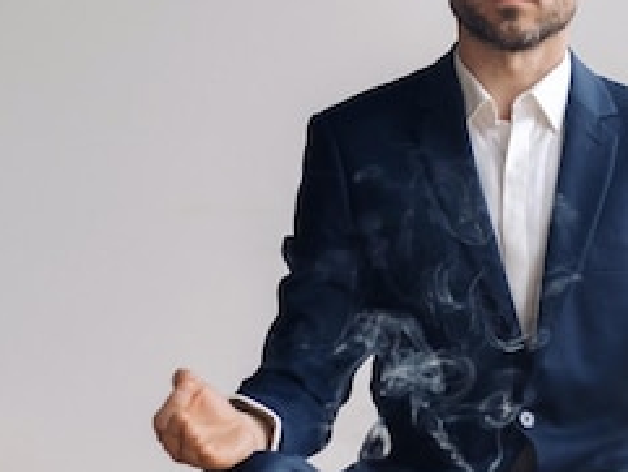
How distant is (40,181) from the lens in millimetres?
4475

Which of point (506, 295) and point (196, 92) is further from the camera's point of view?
point (196, 92)

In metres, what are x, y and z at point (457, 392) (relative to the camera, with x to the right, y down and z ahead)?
(0.16, 0.18, 2.62)

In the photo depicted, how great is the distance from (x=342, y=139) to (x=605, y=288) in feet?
1.19

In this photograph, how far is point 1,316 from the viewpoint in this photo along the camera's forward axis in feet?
14.6

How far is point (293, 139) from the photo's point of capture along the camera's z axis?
14.5 feet

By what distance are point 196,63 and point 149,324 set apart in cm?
50

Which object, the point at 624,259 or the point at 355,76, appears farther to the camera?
the point at 355,76

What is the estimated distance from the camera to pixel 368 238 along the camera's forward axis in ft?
8.87

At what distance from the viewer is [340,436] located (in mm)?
4315

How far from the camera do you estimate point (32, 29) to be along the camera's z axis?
4.50 m

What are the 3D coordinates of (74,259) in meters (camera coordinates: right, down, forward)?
(-0.45, 0.04, 4.45)

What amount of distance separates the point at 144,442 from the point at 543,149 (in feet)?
6.05

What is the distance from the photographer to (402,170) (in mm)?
2699

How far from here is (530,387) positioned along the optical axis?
2592mm

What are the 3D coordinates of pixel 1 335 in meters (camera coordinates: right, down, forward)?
(-0.59, 0.19, 4.45)

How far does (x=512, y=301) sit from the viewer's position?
2.61 meters

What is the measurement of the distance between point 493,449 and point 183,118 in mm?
1933

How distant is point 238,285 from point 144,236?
203 mm

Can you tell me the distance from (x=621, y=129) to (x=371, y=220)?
31cm

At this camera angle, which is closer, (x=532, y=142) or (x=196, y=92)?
(x=532, y=142)
